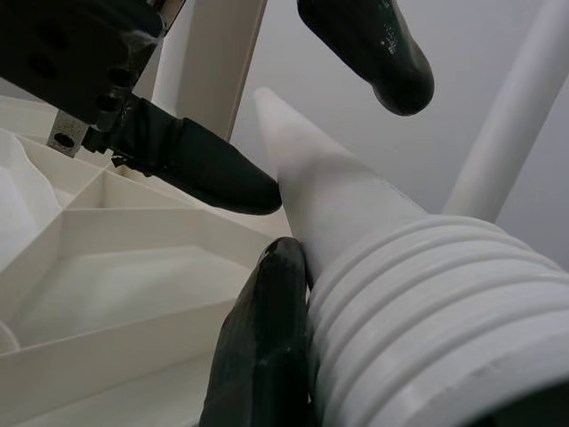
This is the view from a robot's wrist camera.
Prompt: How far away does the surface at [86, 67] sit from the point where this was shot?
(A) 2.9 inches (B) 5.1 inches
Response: (A) 2.9 inches

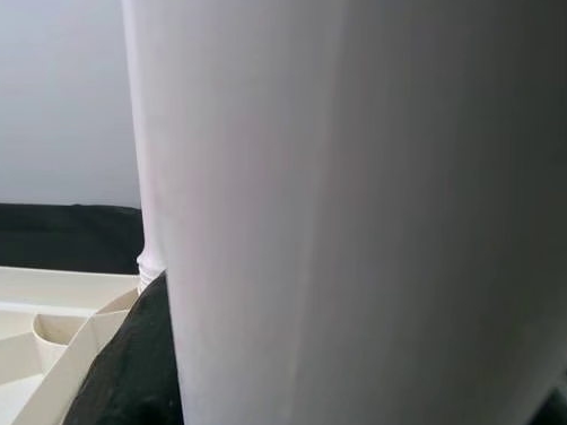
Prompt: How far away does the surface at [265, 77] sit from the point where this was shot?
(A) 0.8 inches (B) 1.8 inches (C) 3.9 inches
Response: (B) 1.8 inches

